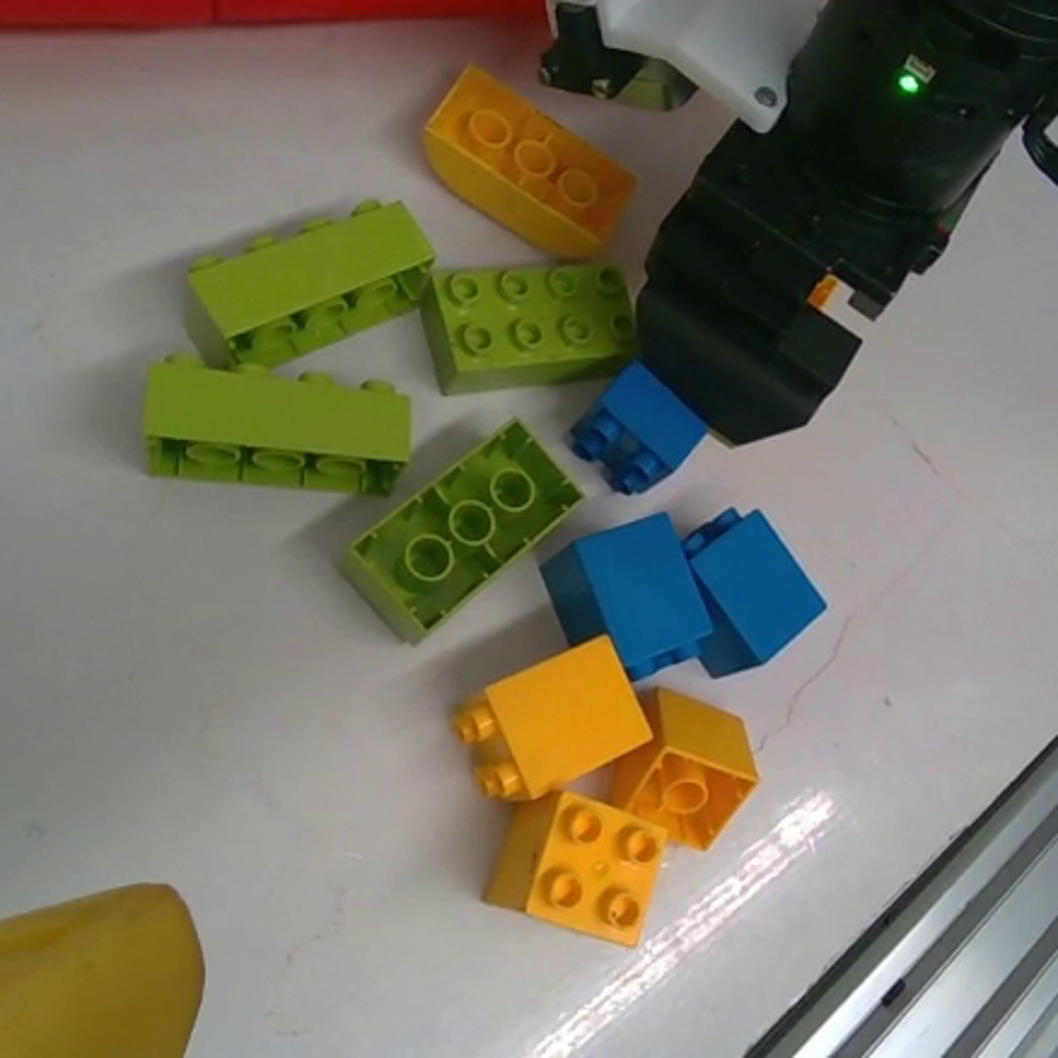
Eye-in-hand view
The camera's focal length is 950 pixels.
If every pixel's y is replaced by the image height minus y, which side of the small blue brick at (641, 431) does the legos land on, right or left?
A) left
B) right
A

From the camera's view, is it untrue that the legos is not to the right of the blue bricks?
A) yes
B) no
B

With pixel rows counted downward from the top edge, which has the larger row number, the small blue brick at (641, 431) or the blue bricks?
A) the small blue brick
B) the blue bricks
B

